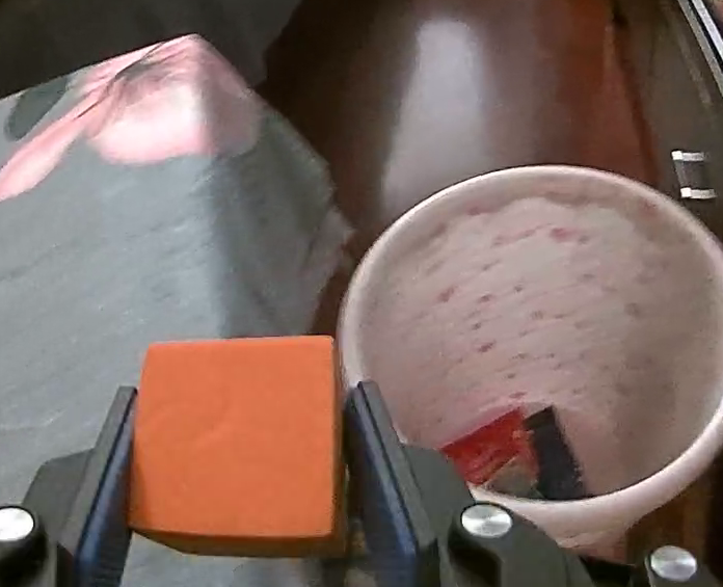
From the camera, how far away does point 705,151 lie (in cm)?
62.9

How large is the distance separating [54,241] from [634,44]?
1.12 m

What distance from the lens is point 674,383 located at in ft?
1.27

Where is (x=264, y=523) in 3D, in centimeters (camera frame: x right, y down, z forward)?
(-1.4, 3.5, 9.1)

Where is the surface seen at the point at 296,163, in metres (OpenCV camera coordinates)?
(-0.049, -0.099, 0.480)

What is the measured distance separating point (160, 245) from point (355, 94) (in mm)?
1088

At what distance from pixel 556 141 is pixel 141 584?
1.07 meters

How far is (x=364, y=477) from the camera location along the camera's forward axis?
0.321 ft

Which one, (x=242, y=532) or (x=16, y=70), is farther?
(x=16, y=70)

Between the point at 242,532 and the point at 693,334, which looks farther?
the point at 693,334

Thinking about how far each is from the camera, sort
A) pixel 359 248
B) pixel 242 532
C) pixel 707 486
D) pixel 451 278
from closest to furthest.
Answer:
pixel 242 532 < pixel 451 278 < pixel 707 486 < pixel 359 248

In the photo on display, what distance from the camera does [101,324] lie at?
248mm

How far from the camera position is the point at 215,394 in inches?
4.05

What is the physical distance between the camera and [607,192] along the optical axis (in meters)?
0.37

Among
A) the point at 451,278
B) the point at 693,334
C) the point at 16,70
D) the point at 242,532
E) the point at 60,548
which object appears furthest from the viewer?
the point at 16,70

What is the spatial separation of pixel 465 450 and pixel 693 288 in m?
0.25

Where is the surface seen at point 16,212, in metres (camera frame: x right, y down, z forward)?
(-0.188, -0.043, 0.311)

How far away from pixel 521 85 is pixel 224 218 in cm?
106.8

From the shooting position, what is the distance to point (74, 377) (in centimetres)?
23.2

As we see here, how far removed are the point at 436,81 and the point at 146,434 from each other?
1274mm

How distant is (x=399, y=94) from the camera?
1.26 meters

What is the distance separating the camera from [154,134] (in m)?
0.34

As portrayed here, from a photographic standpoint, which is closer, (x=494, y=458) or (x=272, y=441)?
(x=272, y=441)
